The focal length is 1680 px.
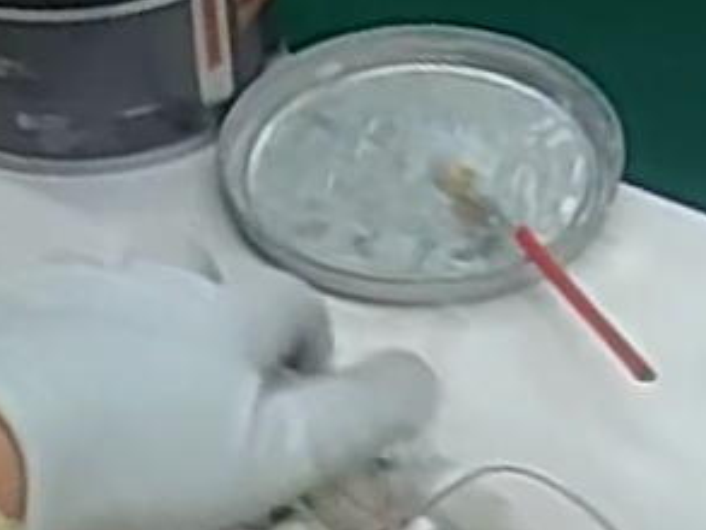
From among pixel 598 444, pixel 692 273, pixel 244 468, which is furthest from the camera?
pixel 692 273

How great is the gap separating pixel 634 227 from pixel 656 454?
4.18 inches

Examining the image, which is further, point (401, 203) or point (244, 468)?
point (401, 203)

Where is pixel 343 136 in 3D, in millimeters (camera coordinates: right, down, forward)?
(-3, -43, 567)

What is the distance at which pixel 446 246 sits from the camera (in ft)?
1.740

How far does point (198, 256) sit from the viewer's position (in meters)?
0.457

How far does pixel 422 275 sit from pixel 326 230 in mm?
36

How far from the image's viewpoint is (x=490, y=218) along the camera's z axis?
1.743 ft

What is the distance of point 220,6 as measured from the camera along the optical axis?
21.39 inches

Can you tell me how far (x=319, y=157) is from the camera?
0.558 meters

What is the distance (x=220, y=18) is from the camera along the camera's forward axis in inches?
21.49

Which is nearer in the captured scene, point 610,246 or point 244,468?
point 244,468

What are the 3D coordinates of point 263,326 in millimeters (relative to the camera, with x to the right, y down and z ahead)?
(-22, 16, 432)

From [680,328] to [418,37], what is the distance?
0.167 meters

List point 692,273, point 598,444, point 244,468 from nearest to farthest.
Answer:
1. point 244,468
2. point 598,444
3. point 692,273

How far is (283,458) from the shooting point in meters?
0.386

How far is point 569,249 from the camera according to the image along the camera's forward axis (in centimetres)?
51.8

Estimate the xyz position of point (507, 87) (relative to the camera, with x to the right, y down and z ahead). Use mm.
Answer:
(54, -62, 583)

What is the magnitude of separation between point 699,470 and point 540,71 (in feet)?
0.622

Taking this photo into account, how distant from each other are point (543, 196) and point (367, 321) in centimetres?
9.4

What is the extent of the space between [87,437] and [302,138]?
233 millimetres

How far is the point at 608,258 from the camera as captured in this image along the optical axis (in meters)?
0.513
